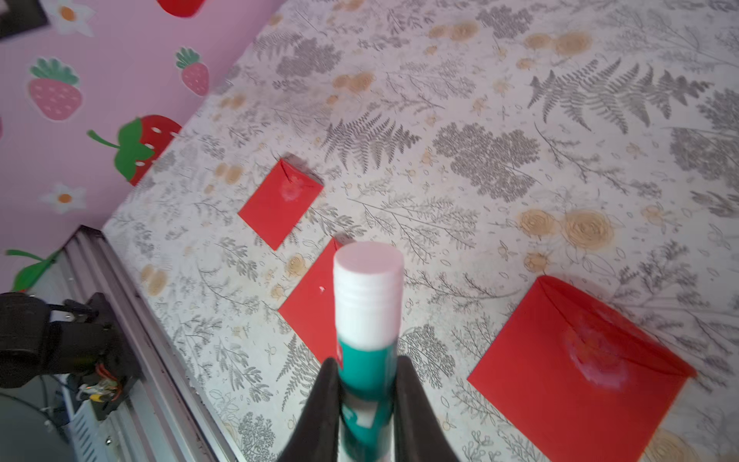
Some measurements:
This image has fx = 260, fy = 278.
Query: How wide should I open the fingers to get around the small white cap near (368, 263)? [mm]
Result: I'd say 19 millimeters.
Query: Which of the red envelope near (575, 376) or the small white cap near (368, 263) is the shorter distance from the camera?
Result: The small white cap, it seems.
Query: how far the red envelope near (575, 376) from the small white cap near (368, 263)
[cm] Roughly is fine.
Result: About 25 centimeters, straight-line.
